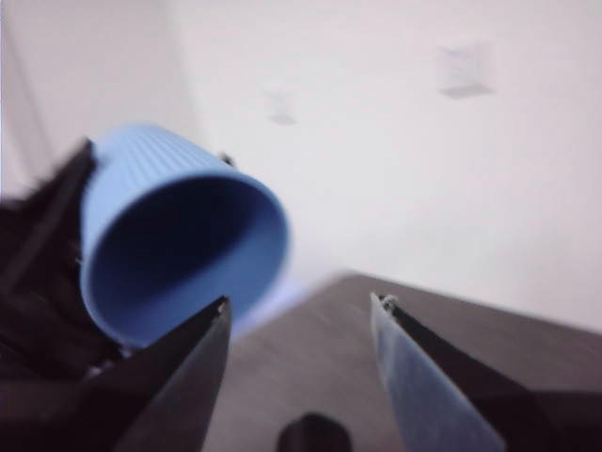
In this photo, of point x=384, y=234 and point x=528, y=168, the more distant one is point x=384, y=234.
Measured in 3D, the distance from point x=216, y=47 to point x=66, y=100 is 17 in.
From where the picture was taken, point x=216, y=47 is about 47 in away.
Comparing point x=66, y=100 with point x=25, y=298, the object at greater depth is point x=66, y=100.
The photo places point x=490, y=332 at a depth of 33 in.
